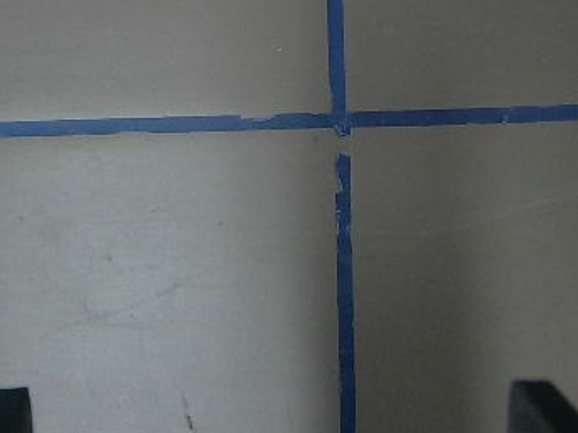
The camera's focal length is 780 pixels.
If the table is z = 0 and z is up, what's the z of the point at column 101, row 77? It's 0 mm up.
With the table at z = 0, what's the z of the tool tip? I'd estimate 339 mm.
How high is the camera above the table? It's 497 mm up.
